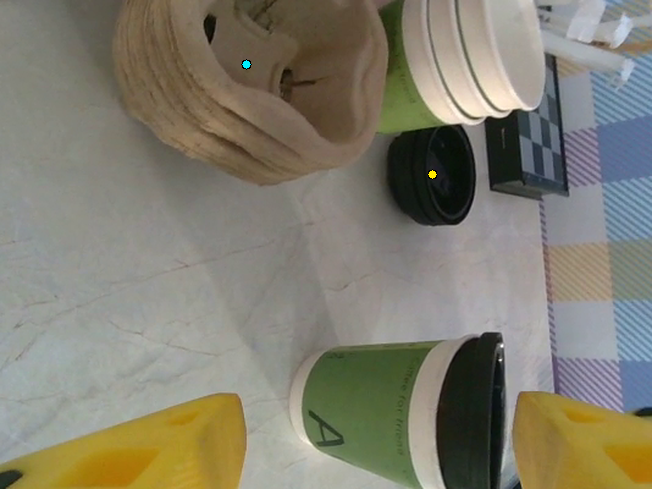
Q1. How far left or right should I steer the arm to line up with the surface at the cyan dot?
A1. left by 2.5 in

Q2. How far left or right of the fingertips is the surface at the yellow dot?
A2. right by 1.9 in

